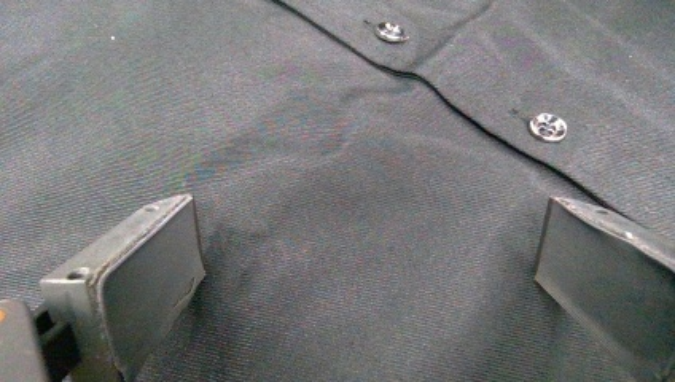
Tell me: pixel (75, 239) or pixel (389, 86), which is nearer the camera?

Pixel (75, 239)

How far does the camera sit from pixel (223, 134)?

11.3 centimeters

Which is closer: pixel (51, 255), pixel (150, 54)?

Pixel (51, 255)

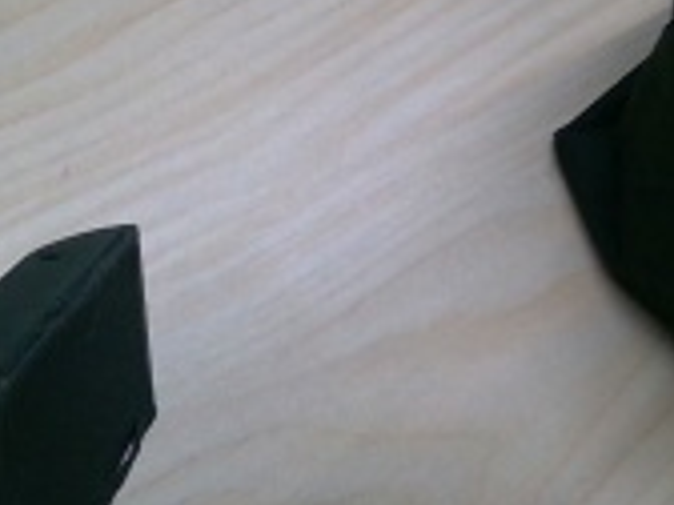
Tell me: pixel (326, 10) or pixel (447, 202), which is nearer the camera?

Pixel (447, 202)

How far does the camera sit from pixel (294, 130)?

16.8 centimeters

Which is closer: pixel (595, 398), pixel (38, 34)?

Pixel (595, 398)

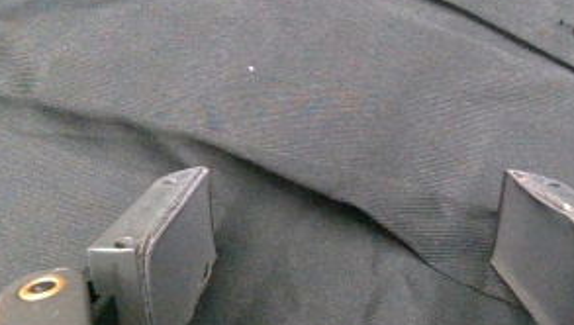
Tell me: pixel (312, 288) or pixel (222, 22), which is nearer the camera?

Pixel (312, 288)

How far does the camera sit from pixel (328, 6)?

13.8 centimeters

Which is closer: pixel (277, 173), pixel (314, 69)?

Pixel (277, 173)

